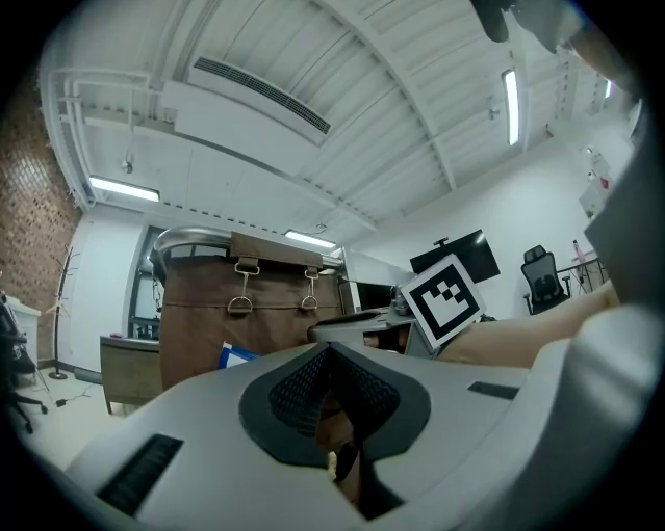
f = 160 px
**Question:** So how far away from us is the point at 254,237 in this picture? (Unit: m) No need to be exact. Leave out the unit.
**Answer:** 0.20

**Question:** Distance from the point at 254,237 to the point at 263,351? (Unit: m) No need to be exact. Leave out the unit.
**Answer:** 0.16

**Question:** Checking: how far is the point at 235,254 from my camera right now? (Unit: m) No need to be exact. Leave out the unit.
**Answer:** 0.18

**Question:** What depth would a depth sensor at the camera report for the point at 423,351? (Unit: m) No need to be exact. Leave out the unit.
**Answer:** 0.12

**Question:** What's the distance to the point at 382,189 from the camera position? (Unit: m) No need to be exact. Leave out the unit.
**Answer:** 2.62

